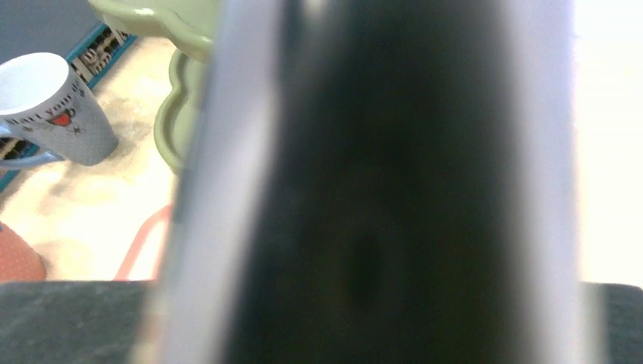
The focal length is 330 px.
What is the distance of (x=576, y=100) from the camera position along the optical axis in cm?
34.4

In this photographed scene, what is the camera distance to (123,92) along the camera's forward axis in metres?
0.377

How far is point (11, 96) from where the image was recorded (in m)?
0.269

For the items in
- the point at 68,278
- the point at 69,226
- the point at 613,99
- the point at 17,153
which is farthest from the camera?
the point at 613,99

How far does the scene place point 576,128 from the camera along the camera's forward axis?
326 millimetres

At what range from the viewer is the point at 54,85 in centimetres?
27.4

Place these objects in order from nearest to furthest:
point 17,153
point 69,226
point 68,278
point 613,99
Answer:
point 68,278, point 69,226, point 17,153, point 613,99

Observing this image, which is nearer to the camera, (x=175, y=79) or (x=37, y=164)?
(x=37, y=164)

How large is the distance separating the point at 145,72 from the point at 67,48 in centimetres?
7.7

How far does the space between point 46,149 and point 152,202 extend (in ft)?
0.329

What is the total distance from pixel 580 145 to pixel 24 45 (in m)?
0.593

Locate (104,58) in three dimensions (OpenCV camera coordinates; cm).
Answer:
(-26.7, -15.4, 38.9)

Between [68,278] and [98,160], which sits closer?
[68,278]

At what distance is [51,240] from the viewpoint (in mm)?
284

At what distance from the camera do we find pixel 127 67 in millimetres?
401

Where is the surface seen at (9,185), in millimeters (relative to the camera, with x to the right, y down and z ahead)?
(-309, -2, 315)

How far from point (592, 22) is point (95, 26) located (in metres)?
0.600

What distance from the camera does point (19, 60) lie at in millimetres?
274

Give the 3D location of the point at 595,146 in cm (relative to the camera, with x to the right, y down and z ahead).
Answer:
(25.6, -3.9, 31.1)

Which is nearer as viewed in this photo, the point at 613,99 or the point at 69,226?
the point at 69,226

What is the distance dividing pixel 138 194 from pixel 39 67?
0.130 metres

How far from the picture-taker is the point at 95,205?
11.83 inches

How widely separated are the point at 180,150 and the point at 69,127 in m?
0.089
